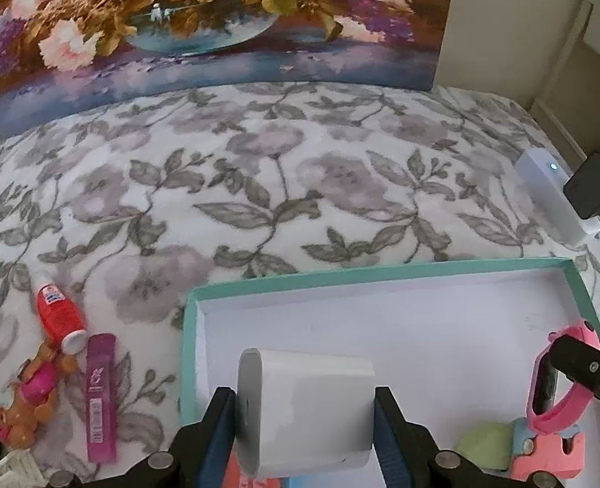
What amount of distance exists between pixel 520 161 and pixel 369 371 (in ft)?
1.117

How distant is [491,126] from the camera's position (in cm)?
37.6

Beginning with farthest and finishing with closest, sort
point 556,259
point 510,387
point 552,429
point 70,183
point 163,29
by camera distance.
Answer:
point 163,29, point 70,183, point 556,259, point 510,387, point 552,429

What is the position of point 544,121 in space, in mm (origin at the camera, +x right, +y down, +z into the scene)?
(419, -237, 461)

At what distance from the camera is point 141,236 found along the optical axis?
23.7cm

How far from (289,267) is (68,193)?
22.2 cm

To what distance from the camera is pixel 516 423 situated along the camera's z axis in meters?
0.157

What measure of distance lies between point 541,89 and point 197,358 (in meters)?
0.663

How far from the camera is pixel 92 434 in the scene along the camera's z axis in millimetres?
146

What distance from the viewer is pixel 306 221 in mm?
252

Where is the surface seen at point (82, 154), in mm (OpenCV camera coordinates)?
(-223, -104, 298)

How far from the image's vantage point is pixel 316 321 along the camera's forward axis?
0.670 ft

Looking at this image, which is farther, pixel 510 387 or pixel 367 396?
pixel 510 387

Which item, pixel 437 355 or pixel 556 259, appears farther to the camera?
pixel 556 259

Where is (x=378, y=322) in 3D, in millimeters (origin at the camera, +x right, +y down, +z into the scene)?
(49, 48, 206)

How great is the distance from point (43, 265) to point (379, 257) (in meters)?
0.264

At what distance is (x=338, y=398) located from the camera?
0.311 feet

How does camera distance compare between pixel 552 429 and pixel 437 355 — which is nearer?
pixel 552 429

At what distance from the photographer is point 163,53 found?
0.330m

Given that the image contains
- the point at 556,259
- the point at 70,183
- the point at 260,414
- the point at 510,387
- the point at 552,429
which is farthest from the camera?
the point at 70,183

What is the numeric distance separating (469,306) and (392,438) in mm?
168

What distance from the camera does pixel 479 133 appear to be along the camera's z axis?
1.175 feet

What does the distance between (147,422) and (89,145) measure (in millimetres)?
290
